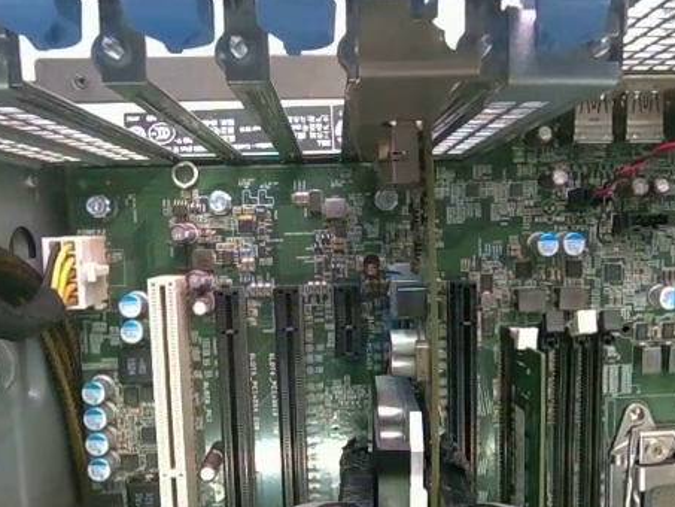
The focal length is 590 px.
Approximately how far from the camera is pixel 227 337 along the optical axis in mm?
209

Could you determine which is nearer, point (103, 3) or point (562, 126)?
point (103, 3)

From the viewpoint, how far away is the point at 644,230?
20.9cm

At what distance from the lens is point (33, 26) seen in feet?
0.297

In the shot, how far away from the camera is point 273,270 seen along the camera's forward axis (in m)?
0.209

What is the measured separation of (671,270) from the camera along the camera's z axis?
209 millimetres

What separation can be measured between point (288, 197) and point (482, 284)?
76 mm

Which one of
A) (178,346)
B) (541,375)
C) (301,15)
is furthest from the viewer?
(178,346)

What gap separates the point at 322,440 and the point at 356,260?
67 millimetres

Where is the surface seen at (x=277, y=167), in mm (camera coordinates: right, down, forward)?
(-21, -30, 208)

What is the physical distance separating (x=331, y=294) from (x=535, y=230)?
0.077 m

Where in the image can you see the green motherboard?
(271, 252)

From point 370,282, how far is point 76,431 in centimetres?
11.5

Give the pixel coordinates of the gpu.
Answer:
(404, 445)

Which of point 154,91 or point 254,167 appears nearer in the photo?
point 154,91

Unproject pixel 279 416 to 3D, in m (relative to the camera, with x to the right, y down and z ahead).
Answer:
(-0.021, 0.059, 0.211)

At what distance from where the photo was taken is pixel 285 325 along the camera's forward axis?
21.0 cm

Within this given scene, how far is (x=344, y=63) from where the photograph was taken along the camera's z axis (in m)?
0.102

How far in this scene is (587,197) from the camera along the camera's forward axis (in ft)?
0.665
